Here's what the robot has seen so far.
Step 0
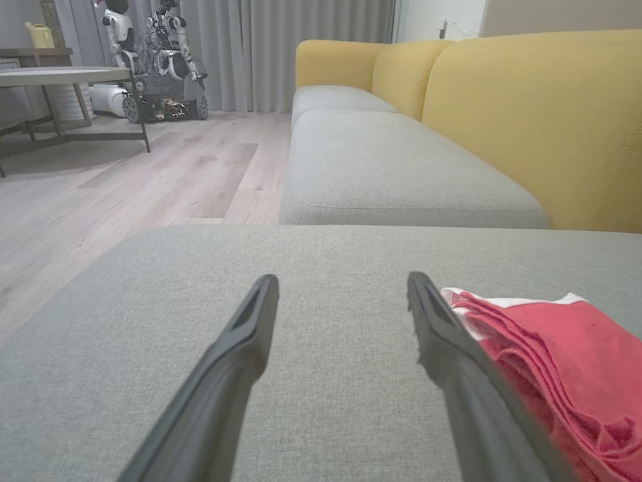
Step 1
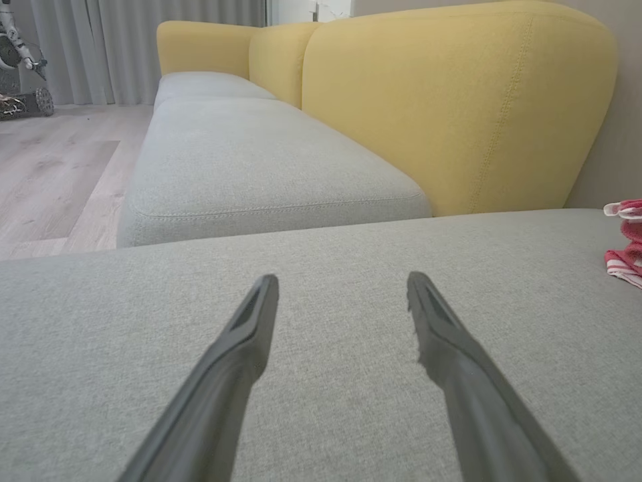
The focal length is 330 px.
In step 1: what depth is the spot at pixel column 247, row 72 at About 2488 millimeters.
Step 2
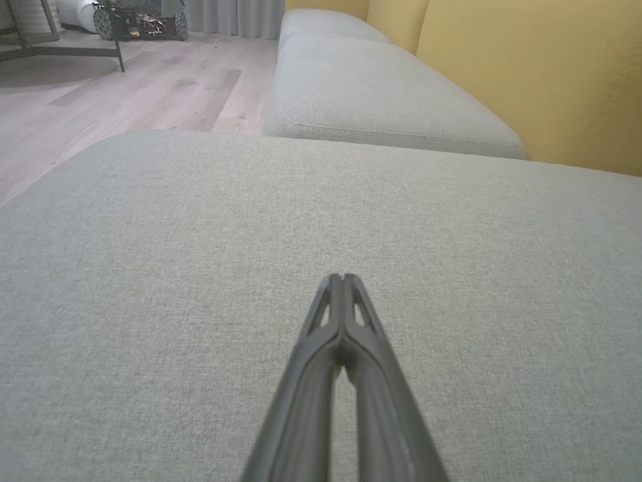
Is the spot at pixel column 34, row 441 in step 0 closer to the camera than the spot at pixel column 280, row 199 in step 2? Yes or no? Yes.
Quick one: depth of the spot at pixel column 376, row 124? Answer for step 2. About 635 millimeters.
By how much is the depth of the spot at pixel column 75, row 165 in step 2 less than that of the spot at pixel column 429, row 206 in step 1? 297 millimeters.
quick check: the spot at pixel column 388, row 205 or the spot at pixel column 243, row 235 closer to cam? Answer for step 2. The spot at pixel column 243, row 235.
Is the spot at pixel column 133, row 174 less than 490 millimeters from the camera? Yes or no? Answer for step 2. Yes.
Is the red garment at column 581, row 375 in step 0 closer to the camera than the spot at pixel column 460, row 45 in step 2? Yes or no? Yes.
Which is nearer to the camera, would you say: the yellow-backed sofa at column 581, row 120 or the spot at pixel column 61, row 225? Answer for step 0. The yellow-backed sofa at column 581, row 120.
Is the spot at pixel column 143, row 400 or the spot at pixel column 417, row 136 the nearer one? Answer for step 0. The spot at pixel column 143, row 400.
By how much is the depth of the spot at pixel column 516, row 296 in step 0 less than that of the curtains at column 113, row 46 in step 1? 2595 millimeters.
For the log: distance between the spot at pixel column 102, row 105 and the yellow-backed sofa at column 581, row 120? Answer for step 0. About 3580 millimeters.
